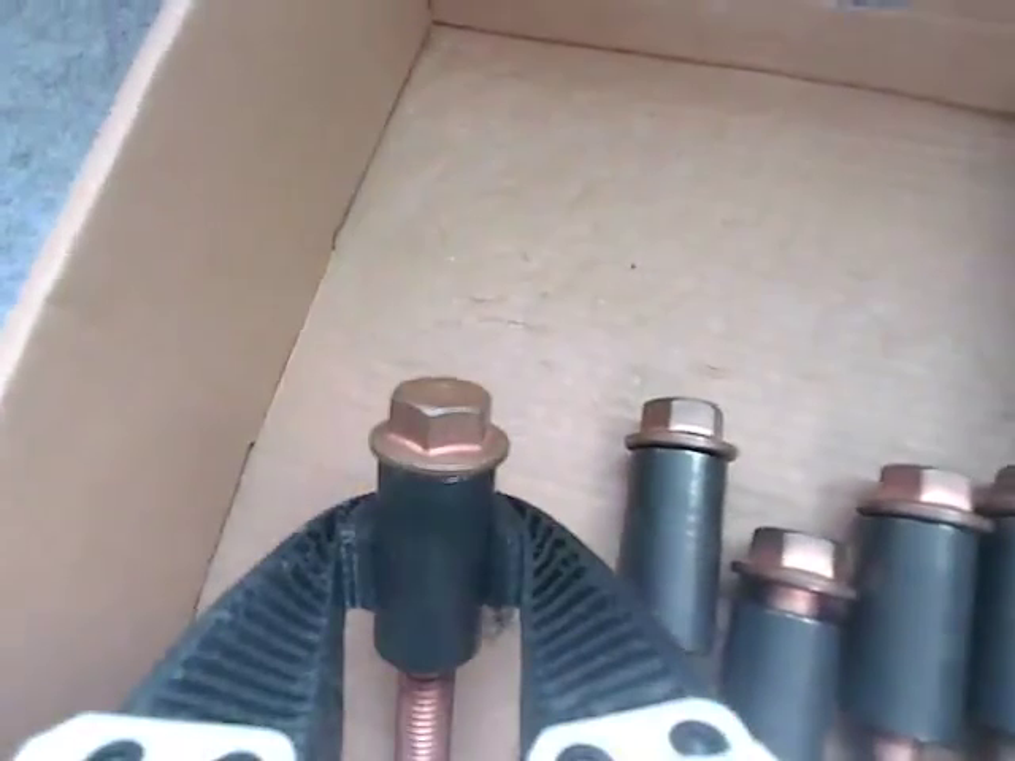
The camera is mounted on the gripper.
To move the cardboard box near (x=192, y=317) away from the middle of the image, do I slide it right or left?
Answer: left
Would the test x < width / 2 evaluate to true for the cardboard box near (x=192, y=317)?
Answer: yes
